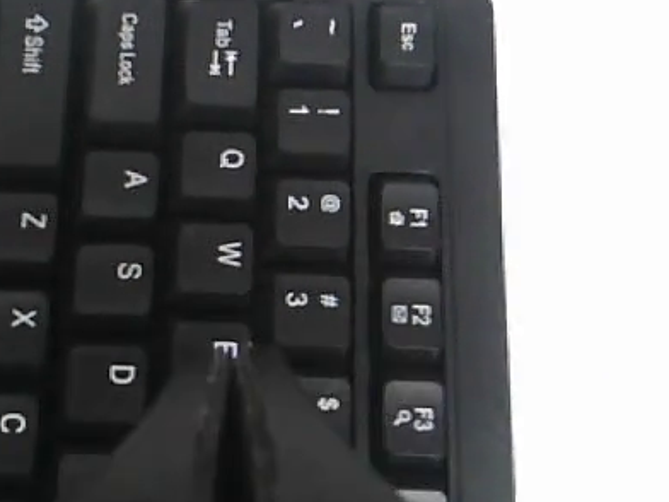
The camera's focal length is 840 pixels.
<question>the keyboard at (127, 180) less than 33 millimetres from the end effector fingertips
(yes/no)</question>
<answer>No</answer>
